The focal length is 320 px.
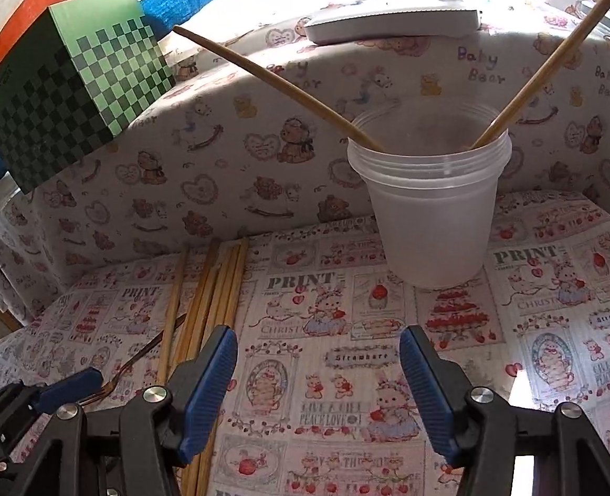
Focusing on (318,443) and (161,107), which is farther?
(161,107)

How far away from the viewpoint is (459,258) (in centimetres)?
18.5

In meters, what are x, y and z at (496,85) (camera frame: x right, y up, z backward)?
(0.135, 0.116, -0.179)

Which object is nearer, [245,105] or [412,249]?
[412,249]

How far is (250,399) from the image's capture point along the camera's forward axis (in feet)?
0.604

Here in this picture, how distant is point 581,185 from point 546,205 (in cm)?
6.9

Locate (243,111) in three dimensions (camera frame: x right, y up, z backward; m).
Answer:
(-0.045, 0.099, -0.217)

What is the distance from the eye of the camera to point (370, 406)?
0.161 m

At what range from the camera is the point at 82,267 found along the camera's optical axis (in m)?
0.366

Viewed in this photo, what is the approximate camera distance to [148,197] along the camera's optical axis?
28.3 centimetres

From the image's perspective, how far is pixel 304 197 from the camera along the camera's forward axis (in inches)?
10.67

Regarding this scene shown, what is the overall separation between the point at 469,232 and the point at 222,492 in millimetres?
209

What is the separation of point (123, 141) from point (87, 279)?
219 mm

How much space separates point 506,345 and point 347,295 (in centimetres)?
11.4

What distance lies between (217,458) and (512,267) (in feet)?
0.761

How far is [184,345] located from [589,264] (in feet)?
1.024

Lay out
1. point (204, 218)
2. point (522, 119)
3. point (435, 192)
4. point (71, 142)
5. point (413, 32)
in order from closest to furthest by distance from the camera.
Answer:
point (435, 192), point (413, 32), point (522, 119), point (71, 142), point (204, 218)

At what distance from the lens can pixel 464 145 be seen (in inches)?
7.84

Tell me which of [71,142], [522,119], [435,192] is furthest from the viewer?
[71,142]

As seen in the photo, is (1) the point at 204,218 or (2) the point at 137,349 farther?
(1) the point at 204,218

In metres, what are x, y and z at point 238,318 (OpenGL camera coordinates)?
(-0.051, -0.053, -0.238)

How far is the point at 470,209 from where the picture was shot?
0.156m

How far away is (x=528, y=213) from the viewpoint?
219 millimetres
